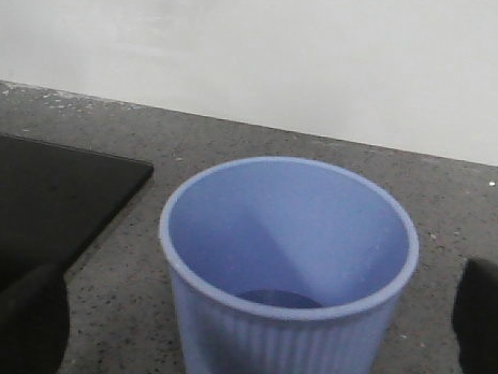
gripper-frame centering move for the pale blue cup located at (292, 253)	Right 9 mm and down 42 mm.
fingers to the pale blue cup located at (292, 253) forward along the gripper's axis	89 mm.
